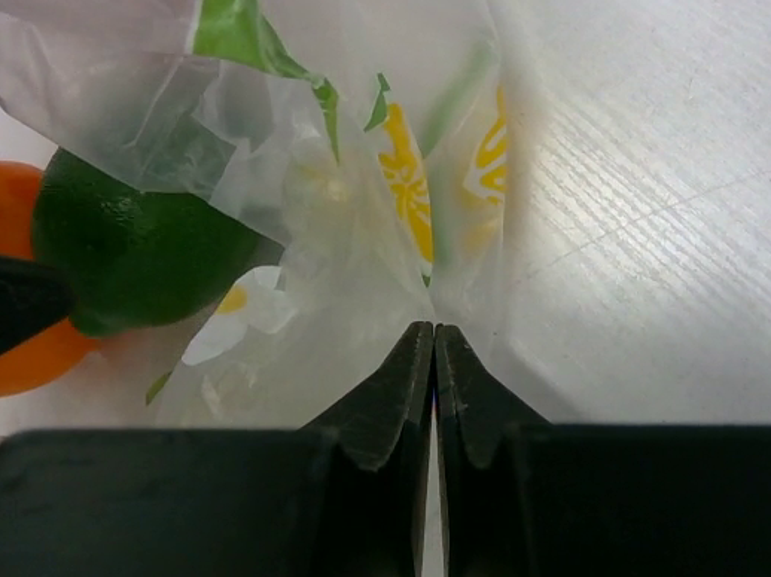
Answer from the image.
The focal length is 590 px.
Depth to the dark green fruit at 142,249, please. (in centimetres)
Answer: Depth: 18.5 centimetres.
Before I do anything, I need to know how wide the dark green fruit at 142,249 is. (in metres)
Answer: 0.065 metres, roughly.
